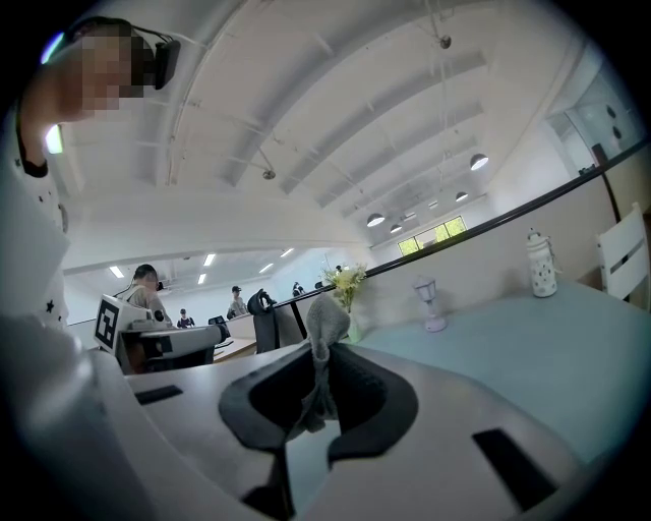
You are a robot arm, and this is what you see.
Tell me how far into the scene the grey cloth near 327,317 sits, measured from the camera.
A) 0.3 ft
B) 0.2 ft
A)
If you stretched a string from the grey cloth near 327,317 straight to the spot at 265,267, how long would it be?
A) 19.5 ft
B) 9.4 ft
A)
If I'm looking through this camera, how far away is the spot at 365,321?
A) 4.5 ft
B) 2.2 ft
B)
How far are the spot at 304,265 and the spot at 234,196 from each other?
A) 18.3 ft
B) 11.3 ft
B)
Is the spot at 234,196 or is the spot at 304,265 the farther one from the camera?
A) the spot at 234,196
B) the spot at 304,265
B)
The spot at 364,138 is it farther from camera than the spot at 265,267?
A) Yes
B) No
B)
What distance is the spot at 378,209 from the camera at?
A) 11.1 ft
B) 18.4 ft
B)
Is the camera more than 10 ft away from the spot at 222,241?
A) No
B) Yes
A)
